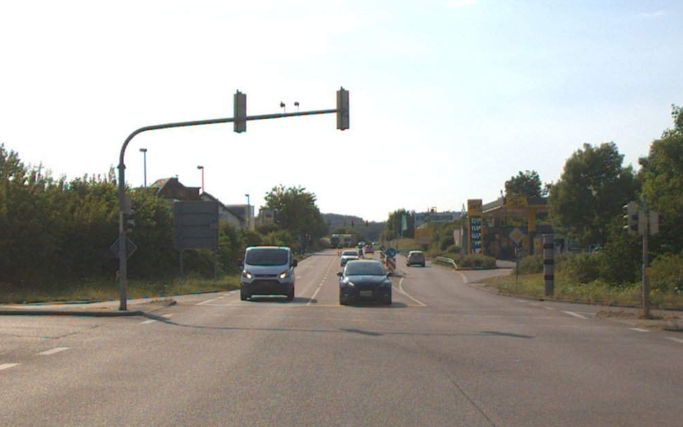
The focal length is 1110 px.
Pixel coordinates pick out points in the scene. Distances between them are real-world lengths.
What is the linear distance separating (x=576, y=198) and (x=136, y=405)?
204 ft

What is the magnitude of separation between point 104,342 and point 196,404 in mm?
9595

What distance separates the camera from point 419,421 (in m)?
10.8

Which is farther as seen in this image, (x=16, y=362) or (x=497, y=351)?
(x=497, y=351)

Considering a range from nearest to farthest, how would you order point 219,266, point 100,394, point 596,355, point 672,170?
point 100,394, point 596,355, point 672,170, point 219,266

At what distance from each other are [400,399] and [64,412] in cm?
378

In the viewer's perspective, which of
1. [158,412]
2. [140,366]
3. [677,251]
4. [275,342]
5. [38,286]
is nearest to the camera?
[158,412]

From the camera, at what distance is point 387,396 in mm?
12893

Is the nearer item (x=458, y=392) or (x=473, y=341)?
(x=458, y=392)

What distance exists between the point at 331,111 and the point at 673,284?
1359cm

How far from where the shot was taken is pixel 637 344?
69.4 ft

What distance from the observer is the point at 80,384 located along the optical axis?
14.1 meters

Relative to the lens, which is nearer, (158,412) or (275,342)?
(158,412)

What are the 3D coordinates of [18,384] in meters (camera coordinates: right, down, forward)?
(-4.10, 2.07, 14.09)

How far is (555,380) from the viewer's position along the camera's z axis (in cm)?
1484

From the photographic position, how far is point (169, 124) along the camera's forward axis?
1347 inches

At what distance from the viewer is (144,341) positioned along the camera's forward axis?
21.6 metres

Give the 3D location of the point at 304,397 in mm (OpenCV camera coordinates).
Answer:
(-433, 2020, 12706)

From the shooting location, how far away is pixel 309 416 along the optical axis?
1120cm

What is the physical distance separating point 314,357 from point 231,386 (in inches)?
168

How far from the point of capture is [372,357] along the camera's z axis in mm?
18141

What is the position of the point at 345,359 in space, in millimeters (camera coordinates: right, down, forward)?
(66, 2244, 17817)

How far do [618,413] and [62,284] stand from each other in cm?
4378
